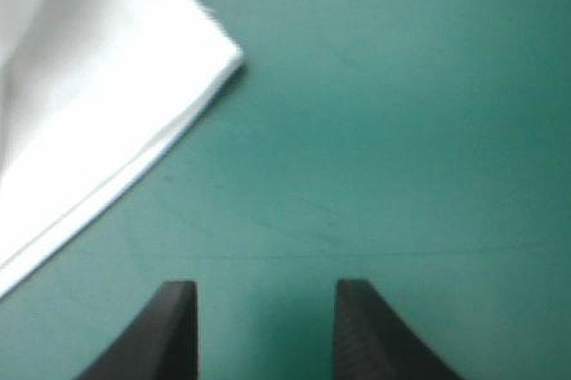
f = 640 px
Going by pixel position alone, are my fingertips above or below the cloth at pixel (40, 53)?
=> Below.
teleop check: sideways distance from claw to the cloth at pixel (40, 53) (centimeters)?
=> 7.0 centimeters left.
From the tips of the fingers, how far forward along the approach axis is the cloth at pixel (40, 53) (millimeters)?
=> 98 millimeters.
